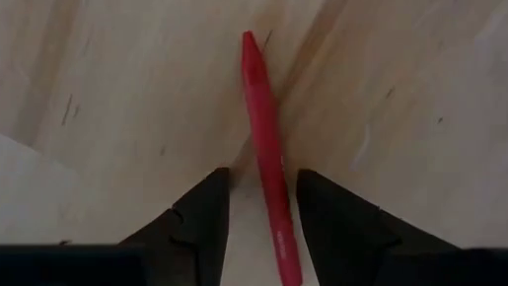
Is the red crayon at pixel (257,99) inside 10 mm of the manipulator's finger tips? Reply YES or NO.
NO

